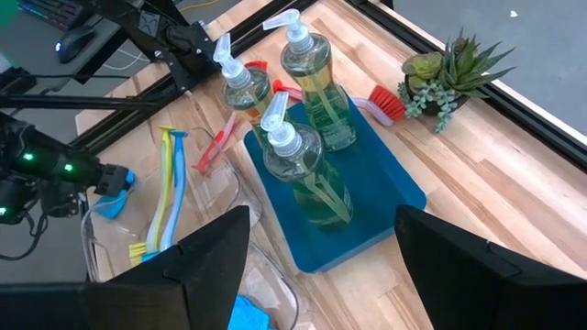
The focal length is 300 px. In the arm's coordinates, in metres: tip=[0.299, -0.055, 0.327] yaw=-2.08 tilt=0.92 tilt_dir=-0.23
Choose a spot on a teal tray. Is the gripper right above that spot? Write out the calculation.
Teal tray: pixel (385, 187)
Going straight down, the gripper lands at: (397, 297)
Gap right in the picture ≈ 0.006 m (as if seen from straight overhead; perspective puts the point's pixel left of the landing spot)
Gap up in the picture ≈ 0.154 m
Picture right, in the arm's axes = (cos(yaw), sin(yaw)) = (cos(-2.08), sin(-2.08)) = (-0.487, -0.873)
Picture up, in the arm's axes = (-sin(yaw), cos(yaw)) = (0.873, -0.487)
Move = gap right × picture right + gap up × picture up = 0.006 × (-0.487, -0.873) + 0.154 × (0.873, -0.487) = (0.132, -0.080) m
Target = tip + move = (0.299, -0.055) + (0.132, -0.080) = (0.431, -0.135) m
Length of the move = √(0.132² + (-0.080)²) = 0.154 m
Lined up (within 0.02 m)? 0.154 ≥ 0.02, so no
